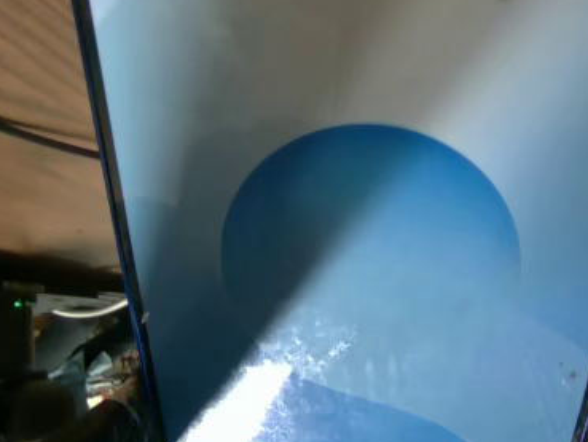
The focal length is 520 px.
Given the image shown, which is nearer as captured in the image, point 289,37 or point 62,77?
point 289,37

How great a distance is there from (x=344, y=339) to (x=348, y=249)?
0.051ft

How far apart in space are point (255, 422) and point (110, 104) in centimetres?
5.5

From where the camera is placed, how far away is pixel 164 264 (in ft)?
0.269

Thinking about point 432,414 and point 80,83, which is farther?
point 80,83

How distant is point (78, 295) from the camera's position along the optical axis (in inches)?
23.68

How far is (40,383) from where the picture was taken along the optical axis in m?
0.465

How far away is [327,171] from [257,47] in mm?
19

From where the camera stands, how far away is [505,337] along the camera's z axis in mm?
76

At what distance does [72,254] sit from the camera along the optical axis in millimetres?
511

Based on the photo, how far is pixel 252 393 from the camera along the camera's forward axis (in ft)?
0.288

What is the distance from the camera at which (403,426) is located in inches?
3.38

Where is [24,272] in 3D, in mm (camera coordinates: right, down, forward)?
(-246, 48, 519)

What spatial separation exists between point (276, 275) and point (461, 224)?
2.9 centimetres

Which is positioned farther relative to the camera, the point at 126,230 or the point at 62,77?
the point at 62,77

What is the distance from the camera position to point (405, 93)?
67mm

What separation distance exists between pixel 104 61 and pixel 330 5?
0.031 meters

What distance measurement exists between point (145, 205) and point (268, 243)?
0.061 ft

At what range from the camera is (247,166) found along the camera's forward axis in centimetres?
7.5

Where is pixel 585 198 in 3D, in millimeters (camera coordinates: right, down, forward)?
(41, -3, 67)

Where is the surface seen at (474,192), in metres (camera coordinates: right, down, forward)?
(0.025, -0.004, 0.070)
